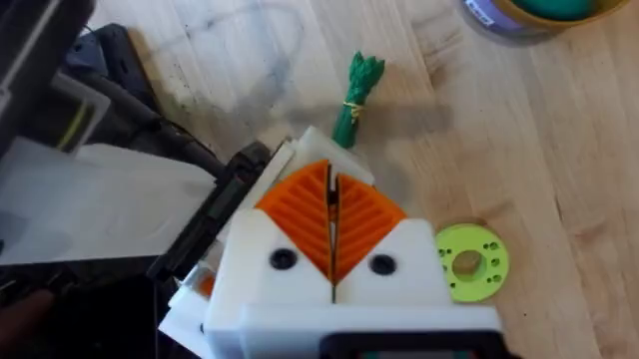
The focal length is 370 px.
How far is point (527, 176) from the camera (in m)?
0.404
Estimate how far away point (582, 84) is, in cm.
38.7
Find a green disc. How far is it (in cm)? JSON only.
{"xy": [464, 238], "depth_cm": 40.0}
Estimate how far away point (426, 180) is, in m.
0.410
